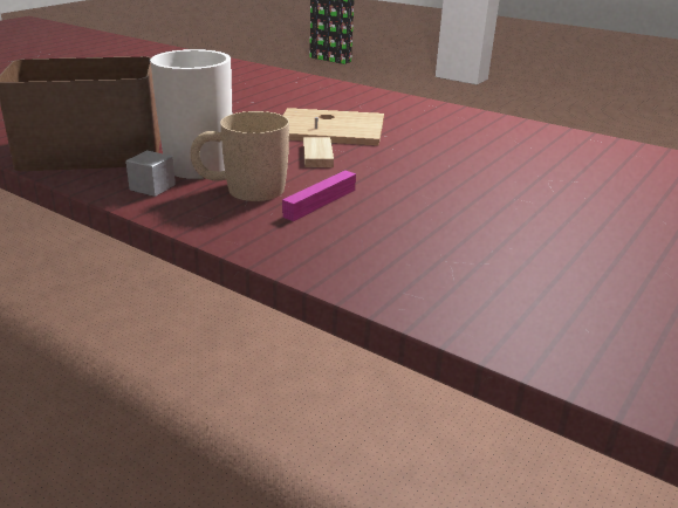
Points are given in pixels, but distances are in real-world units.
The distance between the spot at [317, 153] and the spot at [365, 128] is 11.8 cm.
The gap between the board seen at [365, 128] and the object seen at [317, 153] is 1.1 cm.
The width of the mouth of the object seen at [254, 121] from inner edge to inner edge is 6.8 cm.
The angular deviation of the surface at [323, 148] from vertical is 90 deg.
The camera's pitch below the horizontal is 29 deg.
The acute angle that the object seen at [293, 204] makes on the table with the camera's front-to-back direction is 37 deg.
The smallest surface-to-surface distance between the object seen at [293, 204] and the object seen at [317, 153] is 5.7 cm.
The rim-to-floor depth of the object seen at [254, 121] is 7.4 cm.
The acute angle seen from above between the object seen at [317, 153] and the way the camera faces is 5 deg.
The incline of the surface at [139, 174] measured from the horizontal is 90 deg.
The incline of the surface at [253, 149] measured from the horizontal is 89 deg.
